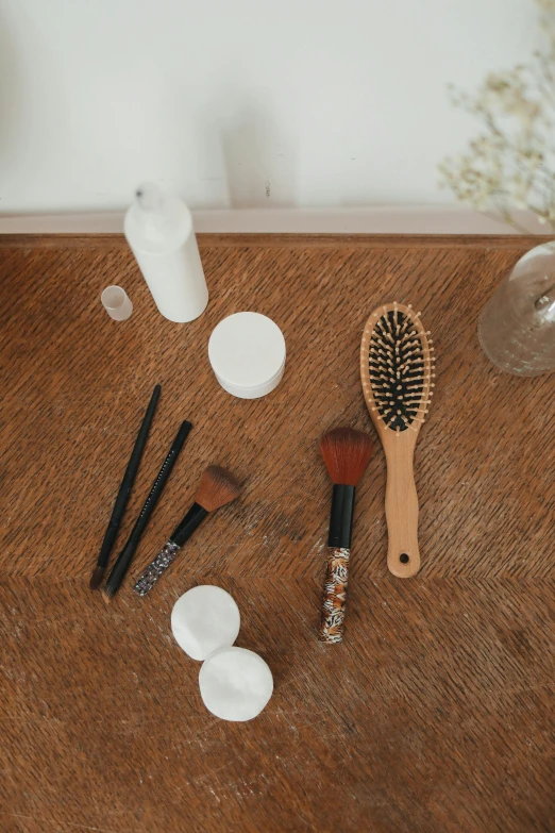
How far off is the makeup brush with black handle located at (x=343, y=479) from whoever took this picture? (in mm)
662 mm

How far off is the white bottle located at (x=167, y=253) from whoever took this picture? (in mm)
583 mm

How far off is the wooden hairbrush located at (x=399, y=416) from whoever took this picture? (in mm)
674 mm

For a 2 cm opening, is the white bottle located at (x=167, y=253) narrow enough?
no

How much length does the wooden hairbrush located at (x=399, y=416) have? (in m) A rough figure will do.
0.23 m

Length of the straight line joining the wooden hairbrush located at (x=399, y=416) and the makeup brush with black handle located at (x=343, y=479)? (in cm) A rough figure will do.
7 cm

